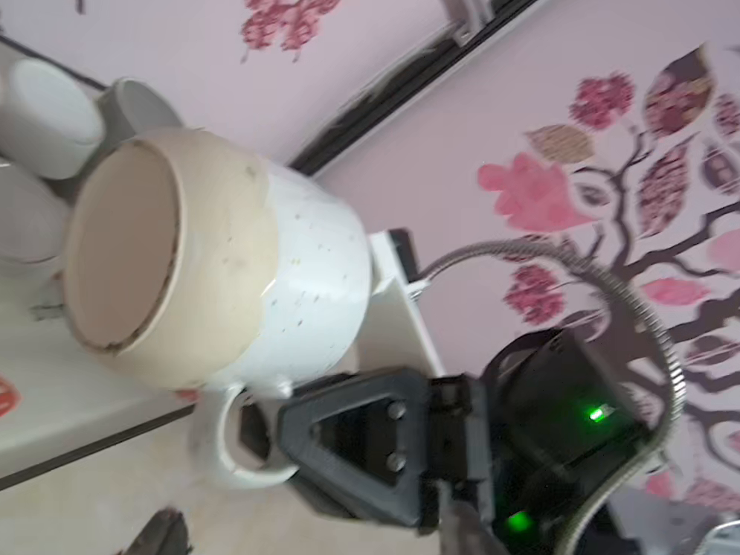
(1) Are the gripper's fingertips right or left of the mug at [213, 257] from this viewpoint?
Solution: right
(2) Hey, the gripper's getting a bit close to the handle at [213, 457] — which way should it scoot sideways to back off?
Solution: right
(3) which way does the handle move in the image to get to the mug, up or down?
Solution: up
